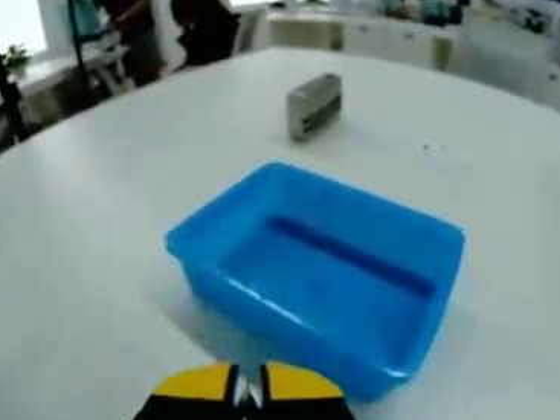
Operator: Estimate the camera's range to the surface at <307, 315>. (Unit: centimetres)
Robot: Around 21.4 centimetres.
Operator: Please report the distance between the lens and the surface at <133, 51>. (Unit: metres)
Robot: The depth is 1.961 metres.
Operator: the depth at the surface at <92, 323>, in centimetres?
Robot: About 20.5 centimetres from the camera.
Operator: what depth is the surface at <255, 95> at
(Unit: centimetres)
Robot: Depth: 60.0 centimetres.
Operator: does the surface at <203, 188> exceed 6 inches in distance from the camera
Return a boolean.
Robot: true
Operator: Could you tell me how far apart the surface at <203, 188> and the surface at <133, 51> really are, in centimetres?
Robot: About 219.7 centimetres, straight-line.
